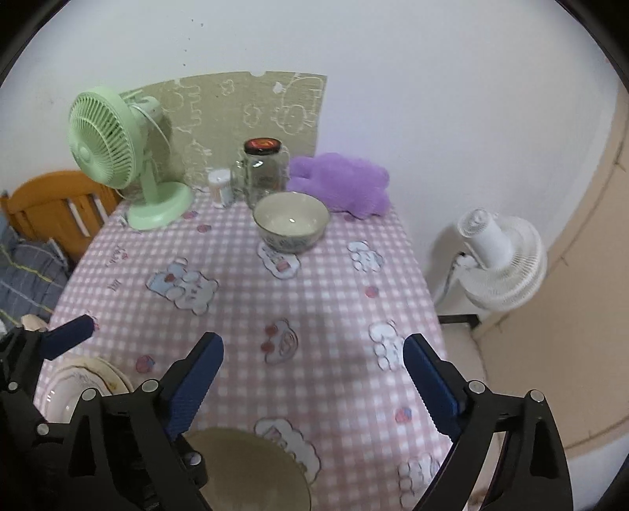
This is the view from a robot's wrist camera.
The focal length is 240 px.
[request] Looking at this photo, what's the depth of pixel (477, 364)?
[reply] 1.038 m
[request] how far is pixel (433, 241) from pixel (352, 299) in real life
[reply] 0.495 m
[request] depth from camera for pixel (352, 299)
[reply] 0.370 m
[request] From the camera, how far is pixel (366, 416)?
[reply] 0.253 m
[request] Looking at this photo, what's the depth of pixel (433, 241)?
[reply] 0.713 m
